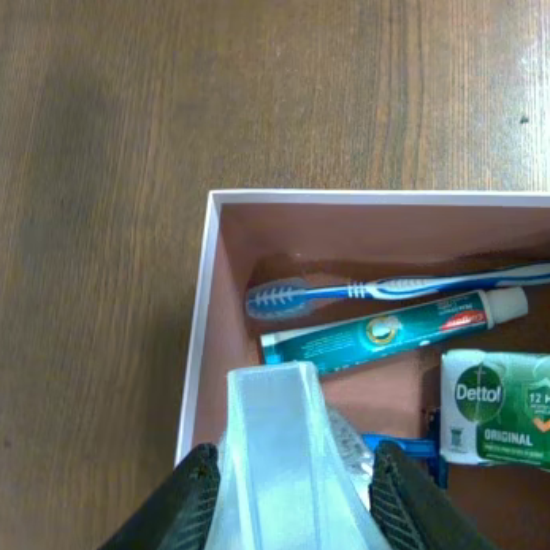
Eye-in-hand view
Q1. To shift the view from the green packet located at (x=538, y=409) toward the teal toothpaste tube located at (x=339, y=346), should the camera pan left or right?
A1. left

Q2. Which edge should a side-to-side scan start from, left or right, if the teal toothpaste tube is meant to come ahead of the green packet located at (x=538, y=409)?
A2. left

